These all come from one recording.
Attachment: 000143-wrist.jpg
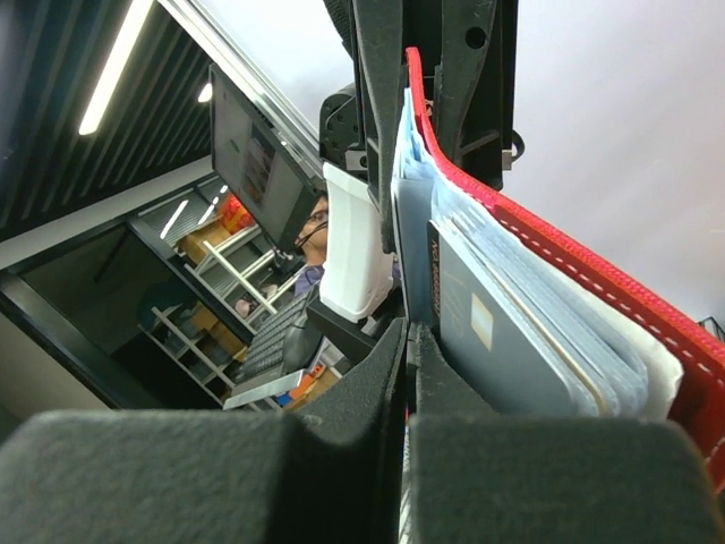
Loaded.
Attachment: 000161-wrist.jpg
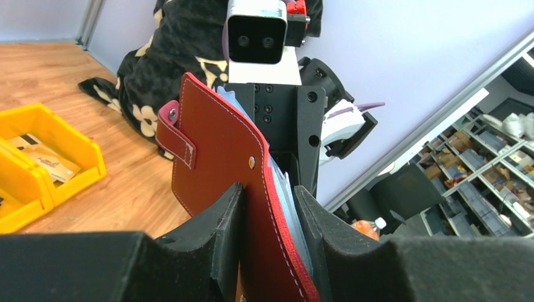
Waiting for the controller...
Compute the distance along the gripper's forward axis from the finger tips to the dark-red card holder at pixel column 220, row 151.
18 mm
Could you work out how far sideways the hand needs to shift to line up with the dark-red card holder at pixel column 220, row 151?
left by 29 mm
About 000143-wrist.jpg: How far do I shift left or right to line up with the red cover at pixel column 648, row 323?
right by 40 mm
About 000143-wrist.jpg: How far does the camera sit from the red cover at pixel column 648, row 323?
76 mm
